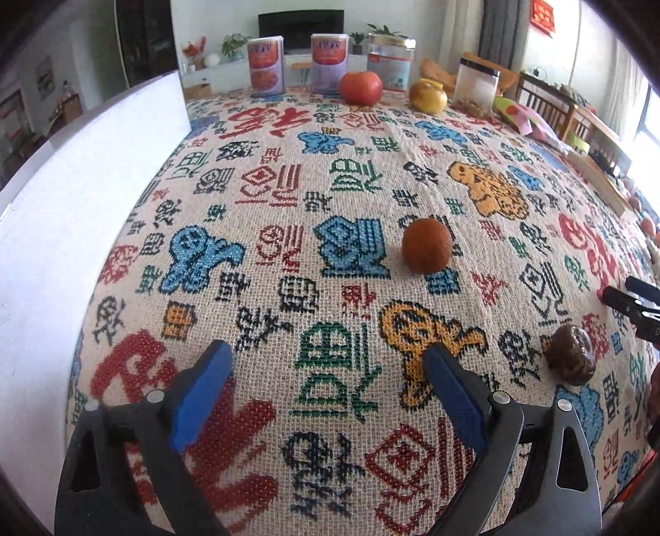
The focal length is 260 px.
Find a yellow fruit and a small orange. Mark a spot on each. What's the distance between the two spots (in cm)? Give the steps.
Yellow fruit: pixel (428, 96), depth ≈ 30.5 cm
Small orange: pixel (427, 246), depth ≈ 12.8 cm
Offset in the image plane ≈ 28.3 cm
Depth offset = 30.5 − 12.8 = 17.7 cm
Straight-line distance = √(offset in the image plane² + depth offset²) = √(28.3² + 17.7²) = 33.4 cm
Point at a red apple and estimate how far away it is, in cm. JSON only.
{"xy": [360, 88], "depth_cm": 30.4}
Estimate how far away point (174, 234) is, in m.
0.164
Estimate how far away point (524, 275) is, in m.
0.145
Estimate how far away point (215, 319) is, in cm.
12.6
